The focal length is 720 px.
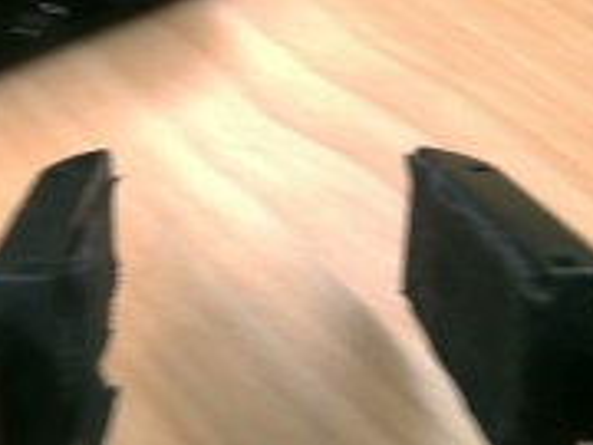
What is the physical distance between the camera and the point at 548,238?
0.08m

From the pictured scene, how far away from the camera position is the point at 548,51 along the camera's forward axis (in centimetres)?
15.3

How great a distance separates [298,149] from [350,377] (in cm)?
4.3

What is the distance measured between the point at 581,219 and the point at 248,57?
6.9cm

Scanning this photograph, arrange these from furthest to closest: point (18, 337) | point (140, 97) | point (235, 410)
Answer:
point (140, 97), point (235, 410), point (18, 337)

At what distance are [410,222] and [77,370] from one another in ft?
0.16

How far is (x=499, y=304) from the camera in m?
0.08

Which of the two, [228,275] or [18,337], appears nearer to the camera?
[18,337]

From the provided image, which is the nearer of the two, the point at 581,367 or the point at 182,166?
the point at 581,367

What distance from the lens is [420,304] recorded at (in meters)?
0.10

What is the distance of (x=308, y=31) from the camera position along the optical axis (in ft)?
0.49

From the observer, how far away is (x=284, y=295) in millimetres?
124

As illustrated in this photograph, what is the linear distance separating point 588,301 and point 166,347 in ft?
0.23

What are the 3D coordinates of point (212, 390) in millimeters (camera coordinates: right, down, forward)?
(-14, 27, 116)

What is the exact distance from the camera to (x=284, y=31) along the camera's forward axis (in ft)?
0.49

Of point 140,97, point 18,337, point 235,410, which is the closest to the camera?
point 18,337

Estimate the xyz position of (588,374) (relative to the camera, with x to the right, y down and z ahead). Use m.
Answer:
(0.028, 0.014, 0.075)

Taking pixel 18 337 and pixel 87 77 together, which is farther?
pixel 87 77

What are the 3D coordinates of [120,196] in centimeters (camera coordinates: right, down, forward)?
(-3.3, -0.5, 12.9)

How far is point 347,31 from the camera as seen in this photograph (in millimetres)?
150

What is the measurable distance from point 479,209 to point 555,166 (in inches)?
2.56

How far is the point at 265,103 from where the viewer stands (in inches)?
5.55
